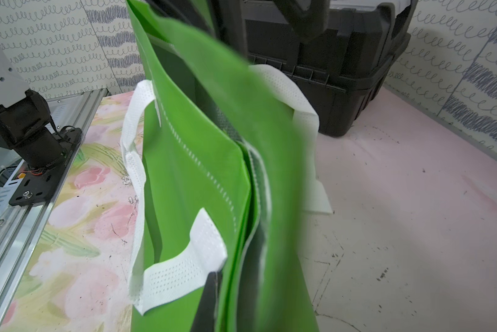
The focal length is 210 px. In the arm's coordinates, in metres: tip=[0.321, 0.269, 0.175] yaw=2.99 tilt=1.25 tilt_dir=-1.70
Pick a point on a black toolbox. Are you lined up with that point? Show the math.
Black toolbox: at (343, 62)
Spot straight below the gripper: (222, 281)
Error right in the picture ≈ 0.171 m
Error up in the picture ≈ 0.273 m
Picture right, in the arm's axes = (cos(yaw), sin(yaw)) = (cos(2.99), sin(2.99)) = (-0.989, 0.151)
Picture up, in the arm's axes = (-sin(yaw), cos(yaw)) = (-0.151, -0.989)
Move = error right · picture right + error up · picture up = 0.171 · (-0.989, 0.151) + 0.273 · (-0.151, -0.989) = (-0.210, -0.244) m
Goal = tip + move = (0.321, 0.269) + (-0.210, -0.244) = (0.111, 0.025) m
Length of the move = √((-0.210)² + (-0.244)²) = 0.322 m
Lined up (within 0.02 m)? 0.322 ≥ 0.02, so no
